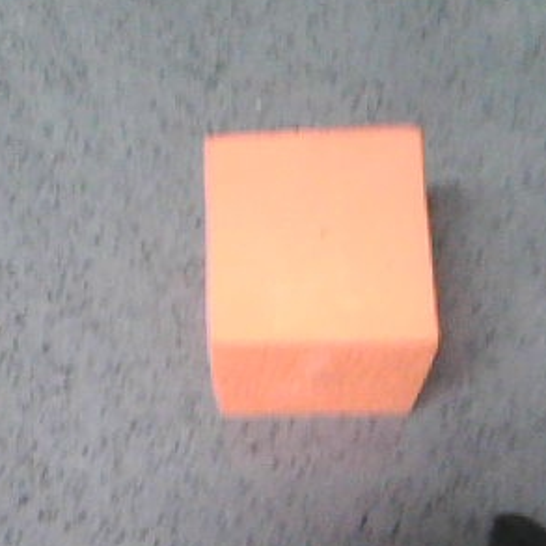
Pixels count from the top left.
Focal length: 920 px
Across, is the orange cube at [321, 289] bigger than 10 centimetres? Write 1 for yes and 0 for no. 0
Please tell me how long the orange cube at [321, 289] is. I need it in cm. 8.4 centimetres
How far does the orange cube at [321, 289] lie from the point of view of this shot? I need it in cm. 23.7 centimetres
